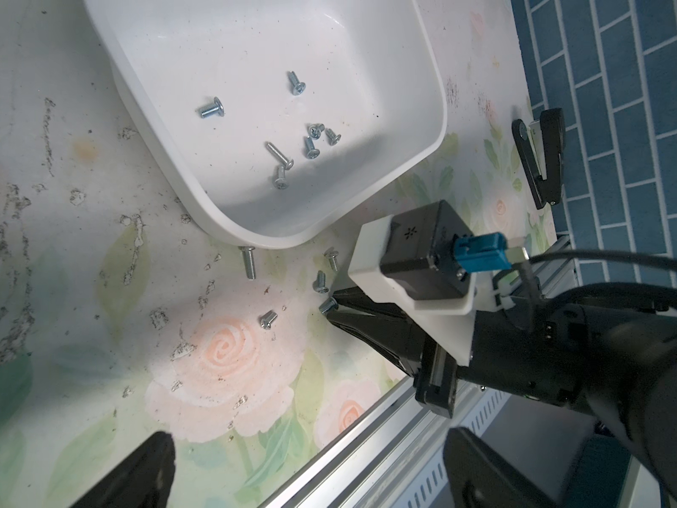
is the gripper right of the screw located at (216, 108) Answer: Yep.
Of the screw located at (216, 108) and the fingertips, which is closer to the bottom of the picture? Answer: The fingertips.
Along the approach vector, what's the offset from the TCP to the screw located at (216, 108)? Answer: Approximately 16.6 centimeters.
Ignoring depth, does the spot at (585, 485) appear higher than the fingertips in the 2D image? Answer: Nope.
